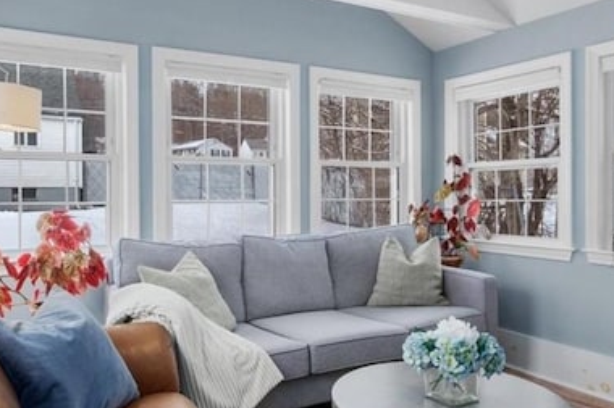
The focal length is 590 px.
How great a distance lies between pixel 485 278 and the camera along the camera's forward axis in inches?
146

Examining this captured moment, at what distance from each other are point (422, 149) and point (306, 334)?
2.23 m

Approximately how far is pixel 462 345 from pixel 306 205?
7.63ft

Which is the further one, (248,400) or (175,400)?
(248,400)

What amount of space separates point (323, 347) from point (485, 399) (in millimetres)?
959

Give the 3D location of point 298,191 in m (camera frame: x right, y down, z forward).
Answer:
(-0.07, -0.09, 4.19)

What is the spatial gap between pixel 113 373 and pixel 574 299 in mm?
2945

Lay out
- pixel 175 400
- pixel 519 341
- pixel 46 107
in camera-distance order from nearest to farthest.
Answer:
1. pixel 175 400
2. pixel 46 107
3. pixel 519 341

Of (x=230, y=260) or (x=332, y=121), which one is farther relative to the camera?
(x=332, y=121)

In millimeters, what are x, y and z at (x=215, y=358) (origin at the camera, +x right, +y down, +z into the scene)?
(-401, 676, 2592)

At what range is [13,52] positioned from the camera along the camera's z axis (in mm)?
3166

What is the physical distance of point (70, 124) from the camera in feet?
11.2

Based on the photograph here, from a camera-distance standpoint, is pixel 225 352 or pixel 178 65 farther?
pixel 178 65

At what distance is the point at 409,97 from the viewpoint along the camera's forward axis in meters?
4.71

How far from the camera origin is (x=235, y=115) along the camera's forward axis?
13.1ft

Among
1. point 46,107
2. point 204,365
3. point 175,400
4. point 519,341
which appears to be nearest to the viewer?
point 175,400

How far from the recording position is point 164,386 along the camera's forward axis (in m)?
2.20

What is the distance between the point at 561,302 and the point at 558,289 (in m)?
0.08

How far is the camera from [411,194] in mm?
4764

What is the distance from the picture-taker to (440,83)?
4.73m

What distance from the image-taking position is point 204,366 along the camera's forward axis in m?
2.51

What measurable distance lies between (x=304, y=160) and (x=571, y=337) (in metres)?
2.05

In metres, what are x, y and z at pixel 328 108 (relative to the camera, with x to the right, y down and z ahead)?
(0.16, -0.71, 4.41)
